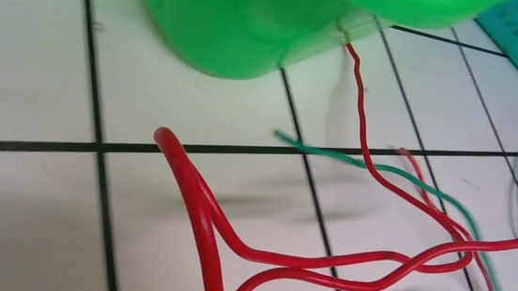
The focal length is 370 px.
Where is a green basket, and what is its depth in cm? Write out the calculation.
Position in the image: (242, 14)
Opposite edges: (153, 15), (474, 15)
Size in pixels = 474 - 153 = 321 px
Actual size ~ 11.6 cm
Distance from the camera = focal length * actual size / size in pixels = 370 * 11.6 / 321 = 13.4 cm
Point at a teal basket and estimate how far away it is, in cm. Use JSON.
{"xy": [500, 21], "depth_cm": 32.2}
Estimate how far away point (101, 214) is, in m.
0.133
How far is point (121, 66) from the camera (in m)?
0.156
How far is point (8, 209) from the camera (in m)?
0.120
